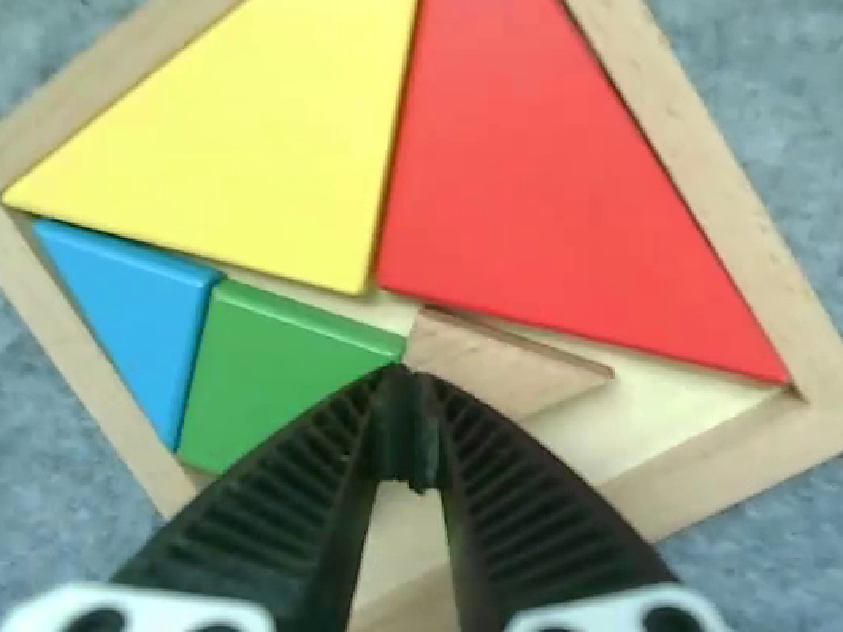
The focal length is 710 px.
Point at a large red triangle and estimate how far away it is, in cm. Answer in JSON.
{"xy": [537, 211], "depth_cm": 11.2}
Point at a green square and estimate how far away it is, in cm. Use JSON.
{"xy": [276, 354], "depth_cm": 12.4}
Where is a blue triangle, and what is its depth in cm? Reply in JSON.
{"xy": [143, 298], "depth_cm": 12.6}
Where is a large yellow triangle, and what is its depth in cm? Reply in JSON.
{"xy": [241, 156], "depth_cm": 11.8}
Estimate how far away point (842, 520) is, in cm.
12.5
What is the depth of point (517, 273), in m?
0.12
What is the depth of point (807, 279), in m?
0.11
